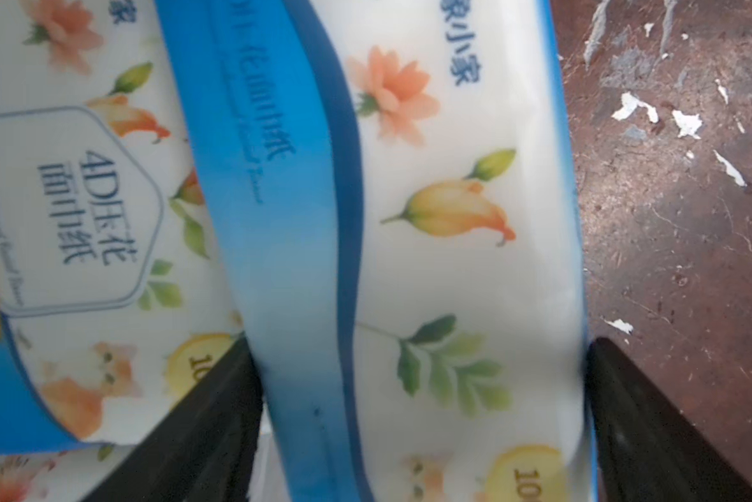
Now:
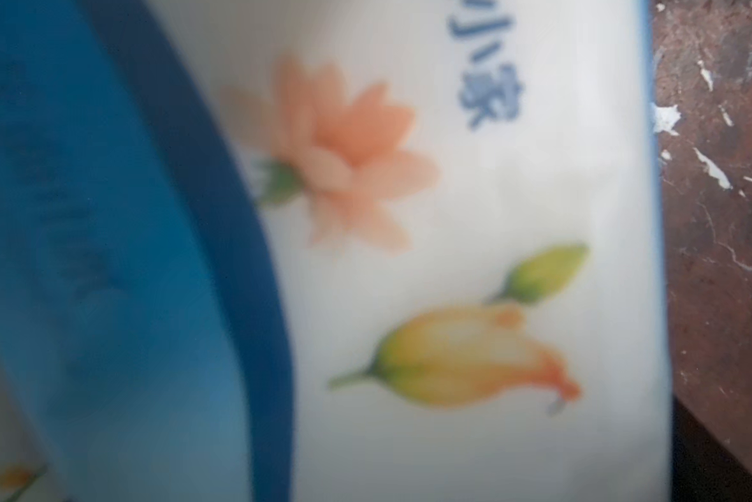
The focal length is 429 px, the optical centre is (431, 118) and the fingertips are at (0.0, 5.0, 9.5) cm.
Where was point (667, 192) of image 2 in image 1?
[690, 183]
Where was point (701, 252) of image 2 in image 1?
[721, 241]
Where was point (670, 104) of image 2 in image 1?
[692, 113]
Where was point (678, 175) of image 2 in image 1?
[700, 172]
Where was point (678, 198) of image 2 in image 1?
[700, 192]
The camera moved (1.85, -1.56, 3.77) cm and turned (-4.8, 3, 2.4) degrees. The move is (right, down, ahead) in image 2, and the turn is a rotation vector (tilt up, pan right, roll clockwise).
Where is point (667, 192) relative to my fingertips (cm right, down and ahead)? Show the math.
In image 1: (690, 183)
Lens distortion: small
Without the rotation = (690, 183) rotated by (4.8, -3, -2.4) degrees = (660, 135)
Disparity in y = 135 − 192 = -57 px
Pixels from centre = 135 − 118 = 17 px
Depth = (focal length × move down − pixels from centre × move ahead) ÷ disparity = (429 × (-1.56) − 17 × 3.77) ÷ (-57) = (-669.24 − 64.09) ÷ (-57) = -733.33 ÷ (-57) = 12.9 cm
Right of the camera = (x − centre x) × depth ÷ focal length = (667 − 431) × 12.9 ÷ 429 = 7.1 cm
Down from the camera = (y − centre y) × depth ÷ focal length = (192 − 118) × 12.9 ÷ 429 = 2.2 cm
From the fingertips = (right, down, depth) − fingertips = (7.1, 2.2, 12.9) − (0.0, 5.0, 9.5) = (7.1, -2.8, 3.4) cm
Between the fingers? no
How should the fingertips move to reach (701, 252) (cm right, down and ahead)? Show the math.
In image 1: (721, 241)
Lens distortion: small
Without the rotation = (721, 241) rotated by (4.8, -3, -2.4) degrees = (688, 189)
Disparity in y = 189 − 252 = -63 px
Pixels from centre = 189 − 118 = 71 px
Depth = (focal length × move down − pixels from centre × move ahead) ÷ disparity = (429 × (-1.56) − 71 × 3.77) ÷ (-63) = (-669.24 − 267.67) ÷ (-63) = -936.91 ÷ (-63) = 14.9 cm
Right of the camera ≈ 9.4 cm
Down from the camera ≈ 4.4 cm
From the fingertips = (right, down, depth) − fingertips = (9.4, 4.4, 14.9) − (0.0, 5.0, 9.5) = (9.4, -0.6, 5.4) cm
Between the fingers? no
